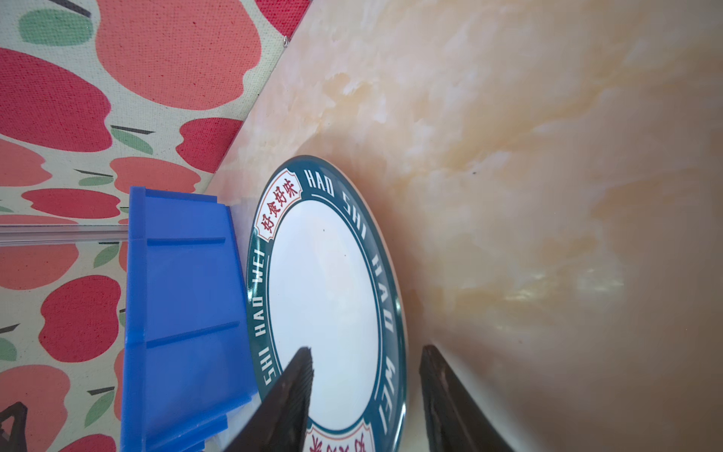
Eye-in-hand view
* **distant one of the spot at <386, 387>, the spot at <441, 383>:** spot at <386, 387>
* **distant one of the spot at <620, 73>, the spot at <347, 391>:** spot at <347, 391>
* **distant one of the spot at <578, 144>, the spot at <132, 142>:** spot at <132, 142>
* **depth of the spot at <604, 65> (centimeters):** 6.9
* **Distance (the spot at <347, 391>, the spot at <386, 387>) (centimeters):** 4.4
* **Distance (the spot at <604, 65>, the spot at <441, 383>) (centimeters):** 9.3
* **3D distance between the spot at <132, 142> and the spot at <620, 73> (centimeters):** 52.6
